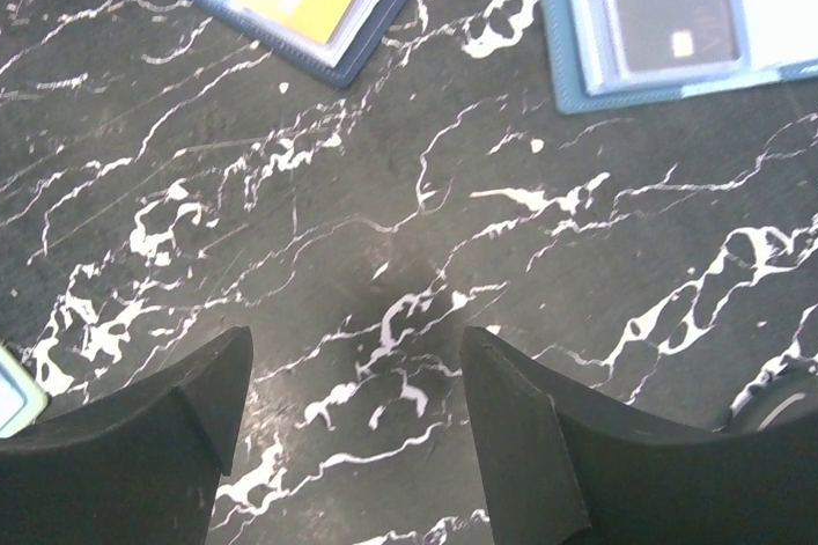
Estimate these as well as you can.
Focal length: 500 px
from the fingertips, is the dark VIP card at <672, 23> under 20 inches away Yes.
